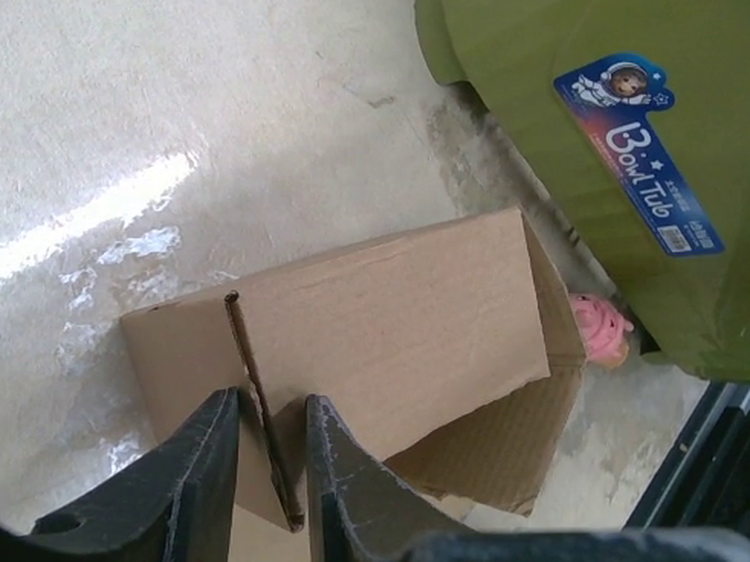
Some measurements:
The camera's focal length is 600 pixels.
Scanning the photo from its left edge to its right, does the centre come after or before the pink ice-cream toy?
before
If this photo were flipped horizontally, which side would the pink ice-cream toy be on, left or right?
left
